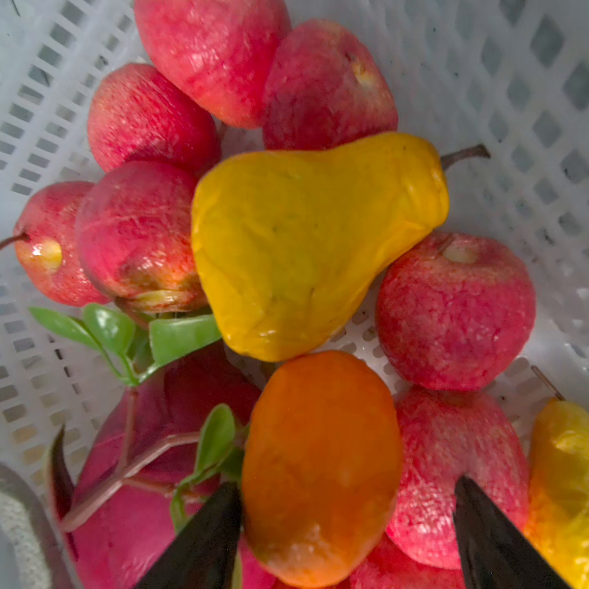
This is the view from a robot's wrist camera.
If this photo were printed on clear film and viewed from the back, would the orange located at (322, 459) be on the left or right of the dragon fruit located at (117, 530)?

left

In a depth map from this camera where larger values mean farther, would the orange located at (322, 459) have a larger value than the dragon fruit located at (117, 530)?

no

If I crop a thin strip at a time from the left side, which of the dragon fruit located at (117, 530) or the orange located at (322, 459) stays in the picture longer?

the orange

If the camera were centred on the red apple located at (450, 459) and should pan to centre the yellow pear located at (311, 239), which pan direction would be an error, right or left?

right

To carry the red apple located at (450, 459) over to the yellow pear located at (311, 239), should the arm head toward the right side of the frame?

no

